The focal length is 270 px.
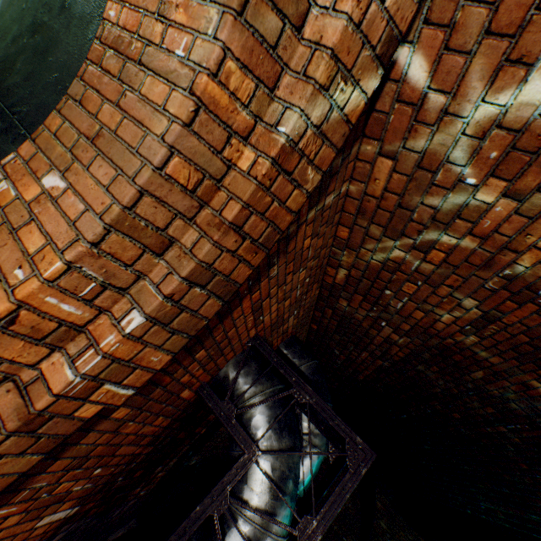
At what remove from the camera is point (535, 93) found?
1131 millimetres

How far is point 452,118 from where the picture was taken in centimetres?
135

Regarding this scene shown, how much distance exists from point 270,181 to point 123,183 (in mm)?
530

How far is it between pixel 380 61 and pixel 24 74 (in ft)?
12.0

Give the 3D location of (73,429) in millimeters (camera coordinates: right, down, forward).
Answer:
(-868, 704, 1195)

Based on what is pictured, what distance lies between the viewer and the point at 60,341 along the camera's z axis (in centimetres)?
99

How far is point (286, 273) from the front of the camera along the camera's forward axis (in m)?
2.18

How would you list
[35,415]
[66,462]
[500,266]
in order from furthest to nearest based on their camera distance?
[500,266], [66,462], [35,415]

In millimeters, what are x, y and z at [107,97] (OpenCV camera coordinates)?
(-614, -653, 1021)

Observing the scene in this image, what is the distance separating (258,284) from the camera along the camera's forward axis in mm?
1912

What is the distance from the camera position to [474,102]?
1.26 metres

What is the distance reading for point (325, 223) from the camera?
2.12m

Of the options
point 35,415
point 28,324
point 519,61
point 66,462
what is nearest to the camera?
point 28,324

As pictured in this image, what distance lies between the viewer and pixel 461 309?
2225 mm

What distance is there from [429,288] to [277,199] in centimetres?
175

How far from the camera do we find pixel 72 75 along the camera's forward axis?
2.47m

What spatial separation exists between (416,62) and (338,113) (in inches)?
21.2

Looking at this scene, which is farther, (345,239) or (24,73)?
(24,73)

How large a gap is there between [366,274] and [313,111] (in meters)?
1.86

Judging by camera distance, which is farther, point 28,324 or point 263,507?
point 263,507

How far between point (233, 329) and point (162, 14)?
177 cm

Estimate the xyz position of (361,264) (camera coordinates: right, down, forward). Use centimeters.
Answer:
(85, -6, 252)

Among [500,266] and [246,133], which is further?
[500,266]
